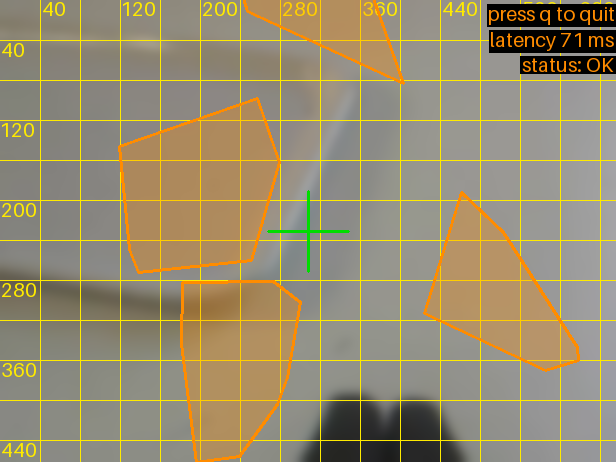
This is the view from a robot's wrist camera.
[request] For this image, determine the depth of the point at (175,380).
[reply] About 335 mm.
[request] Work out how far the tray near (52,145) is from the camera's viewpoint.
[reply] 450 mm or so.
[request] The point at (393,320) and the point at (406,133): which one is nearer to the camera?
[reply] The point at (393,320) is closer.
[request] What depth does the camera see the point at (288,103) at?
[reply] The depth is 479 mm.
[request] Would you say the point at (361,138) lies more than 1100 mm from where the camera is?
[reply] No
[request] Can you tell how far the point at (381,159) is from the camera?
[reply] 441 mm from the camera.
